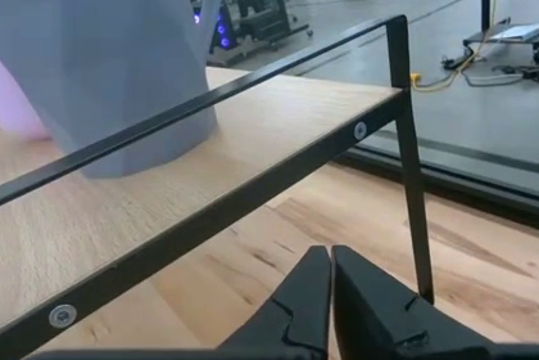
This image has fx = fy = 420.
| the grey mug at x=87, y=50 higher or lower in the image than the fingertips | higher |
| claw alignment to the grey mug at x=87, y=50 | left by 0.08 meters; up by 0.05 meters |
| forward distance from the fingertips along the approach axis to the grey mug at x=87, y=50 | 0.06 meters |
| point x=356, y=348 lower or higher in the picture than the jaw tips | lower |
